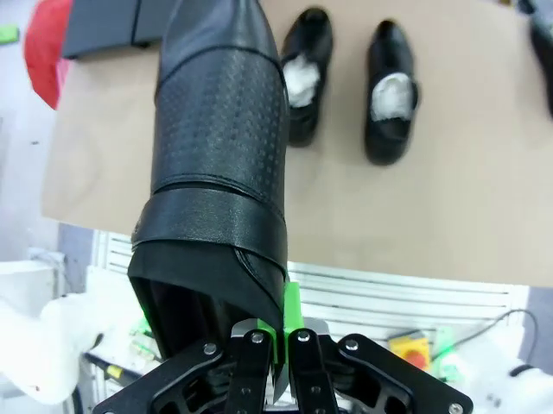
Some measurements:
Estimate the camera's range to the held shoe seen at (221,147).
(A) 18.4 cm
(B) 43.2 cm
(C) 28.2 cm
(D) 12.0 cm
D
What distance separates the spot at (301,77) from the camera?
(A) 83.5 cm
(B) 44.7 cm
B
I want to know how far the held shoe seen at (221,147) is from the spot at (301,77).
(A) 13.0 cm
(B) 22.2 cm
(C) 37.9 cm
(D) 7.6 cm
C
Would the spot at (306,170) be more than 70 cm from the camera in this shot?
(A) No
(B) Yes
A
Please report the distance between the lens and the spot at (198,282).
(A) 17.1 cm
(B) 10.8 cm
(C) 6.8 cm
B
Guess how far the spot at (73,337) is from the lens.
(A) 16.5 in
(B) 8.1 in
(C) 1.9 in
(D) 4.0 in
A
